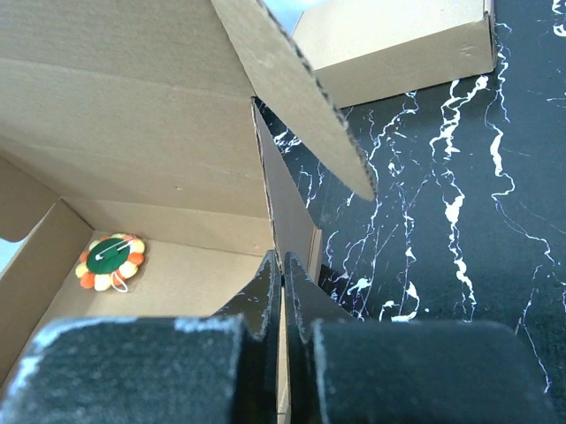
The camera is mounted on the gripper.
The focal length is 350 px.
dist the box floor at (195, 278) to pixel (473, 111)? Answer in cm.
31.1 cm
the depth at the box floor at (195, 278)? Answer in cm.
30.2 cm
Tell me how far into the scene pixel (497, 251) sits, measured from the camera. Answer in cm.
25.3 cm
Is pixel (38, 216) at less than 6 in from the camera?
No
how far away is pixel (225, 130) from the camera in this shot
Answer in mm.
152 mm
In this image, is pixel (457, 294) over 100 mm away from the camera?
Yes
